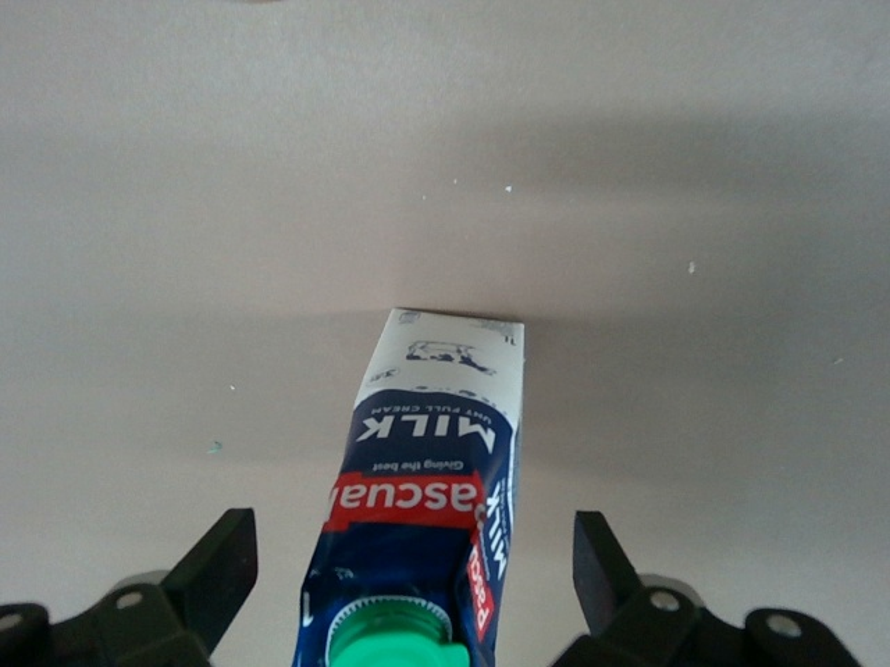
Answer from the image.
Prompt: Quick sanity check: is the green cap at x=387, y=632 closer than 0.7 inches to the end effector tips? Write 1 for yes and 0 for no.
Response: 0

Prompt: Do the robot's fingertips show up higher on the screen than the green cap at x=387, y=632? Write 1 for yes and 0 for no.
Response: 1

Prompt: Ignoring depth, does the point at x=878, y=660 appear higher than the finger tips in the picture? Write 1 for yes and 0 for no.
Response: 0

